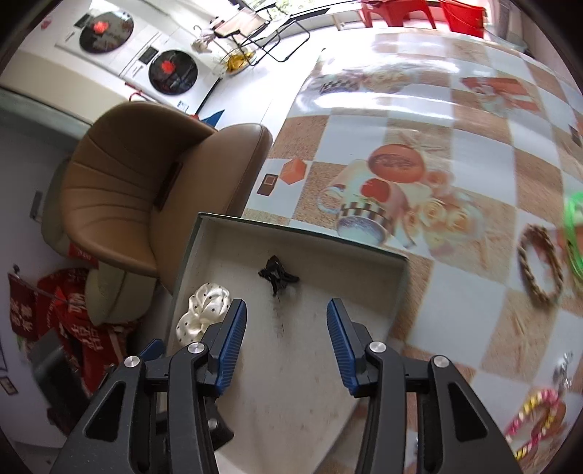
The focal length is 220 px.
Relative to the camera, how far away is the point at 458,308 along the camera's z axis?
0.121 meters

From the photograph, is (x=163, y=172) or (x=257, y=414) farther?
(x=163, y=172)

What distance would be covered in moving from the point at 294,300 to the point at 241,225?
8.6 cm

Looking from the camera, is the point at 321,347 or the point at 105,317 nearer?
the point at 321,347

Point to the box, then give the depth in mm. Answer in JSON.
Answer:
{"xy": [373, 298], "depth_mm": 154}

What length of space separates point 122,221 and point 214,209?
1.367 ft

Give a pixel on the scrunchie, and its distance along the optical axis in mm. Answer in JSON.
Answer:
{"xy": [203, 313], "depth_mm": 200}

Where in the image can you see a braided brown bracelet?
(538,268)

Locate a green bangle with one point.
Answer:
(572, 233)

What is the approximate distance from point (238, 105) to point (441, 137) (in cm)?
165.6

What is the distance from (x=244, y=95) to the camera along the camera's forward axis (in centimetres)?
139.7

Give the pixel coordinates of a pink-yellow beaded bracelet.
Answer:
(536, 419)

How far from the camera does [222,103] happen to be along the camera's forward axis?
60.93 inches

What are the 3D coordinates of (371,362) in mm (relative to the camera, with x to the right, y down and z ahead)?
(33, 44, 73)

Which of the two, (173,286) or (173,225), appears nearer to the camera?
(173,286)

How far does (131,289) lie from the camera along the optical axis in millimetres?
1073

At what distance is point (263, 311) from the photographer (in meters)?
0.199

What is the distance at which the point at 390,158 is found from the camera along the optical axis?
0.564 feet

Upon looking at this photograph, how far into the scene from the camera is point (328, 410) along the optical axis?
14.7 centimetres

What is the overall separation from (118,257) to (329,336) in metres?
0.621

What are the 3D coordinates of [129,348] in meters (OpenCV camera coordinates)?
(-1.362, 0.872, 1.470)

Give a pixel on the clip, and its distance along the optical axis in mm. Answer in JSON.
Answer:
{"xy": [276, 278], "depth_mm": 189}

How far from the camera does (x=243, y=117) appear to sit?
1.309 meters
